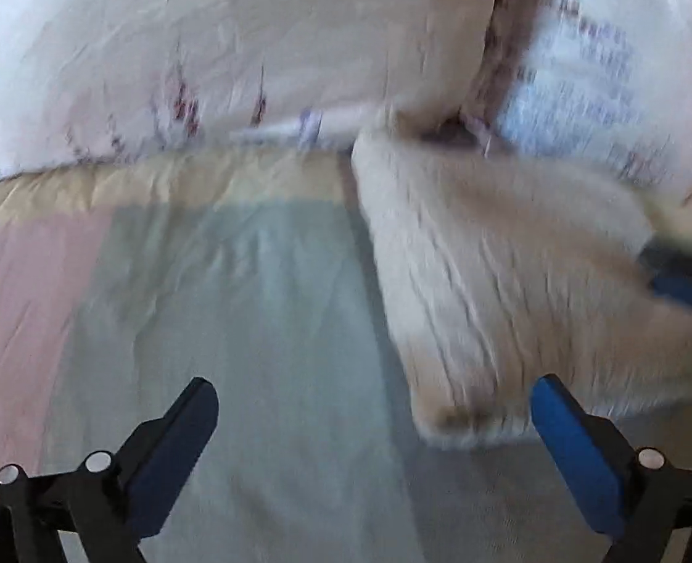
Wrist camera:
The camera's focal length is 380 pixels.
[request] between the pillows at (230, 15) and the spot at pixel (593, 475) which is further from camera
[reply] The pillows at (230, 15).
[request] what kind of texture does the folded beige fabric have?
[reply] ribbed, cable-like knit lines
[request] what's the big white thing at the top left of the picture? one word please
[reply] pillow
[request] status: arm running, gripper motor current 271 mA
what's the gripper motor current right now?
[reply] the gripper motor current is 271 mA.
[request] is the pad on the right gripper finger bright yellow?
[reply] no, the pad on the right gripper finger is blue.
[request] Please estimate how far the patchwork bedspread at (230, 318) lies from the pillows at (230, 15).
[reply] About 216 mm.
